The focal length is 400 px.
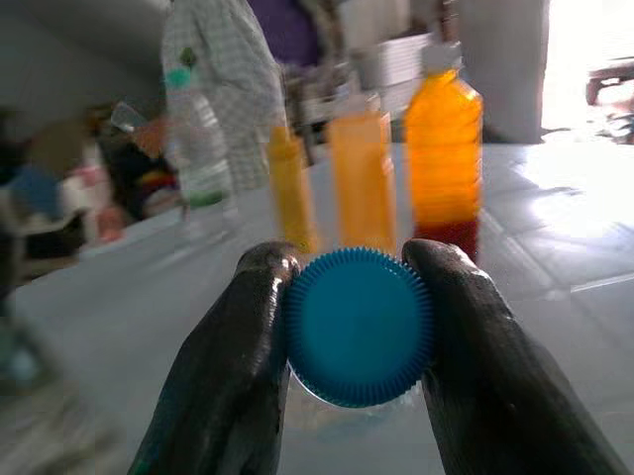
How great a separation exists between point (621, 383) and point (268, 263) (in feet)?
0.82

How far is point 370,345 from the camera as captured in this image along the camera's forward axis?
0.07 m

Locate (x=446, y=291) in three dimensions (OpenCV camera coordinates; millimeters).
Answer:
(23, 11, 73)

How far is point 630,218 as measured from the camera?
413 millimetres

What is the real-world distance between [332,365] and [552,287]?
0.31 m

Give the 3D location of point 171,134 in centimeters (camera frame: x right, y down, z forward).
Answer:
(-17.6, -11.7, 48.0)

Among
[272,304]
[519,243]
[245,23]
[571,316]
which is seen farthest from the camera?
[245,23]

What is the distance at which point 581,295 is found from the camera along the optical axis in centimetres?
30.7

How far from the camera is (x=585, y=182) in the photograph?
1.671 ft

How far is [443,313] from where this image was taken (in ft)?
0.23

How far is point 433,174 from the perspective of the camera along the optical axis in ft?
0.96

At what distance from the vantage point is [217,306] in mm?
70

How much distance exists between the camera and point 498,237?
40.9 centimetres

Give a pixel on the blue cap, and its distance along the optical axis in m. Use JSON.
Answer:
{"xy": [360, 327], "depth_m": 0.074}

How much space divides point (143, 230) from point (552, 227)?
587mm

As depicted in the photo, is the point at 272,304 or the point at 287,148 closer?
the point at 272,304

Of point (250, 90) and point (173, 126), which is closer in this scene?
point (173, 126)

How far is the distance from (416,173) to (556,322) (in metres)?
0.15
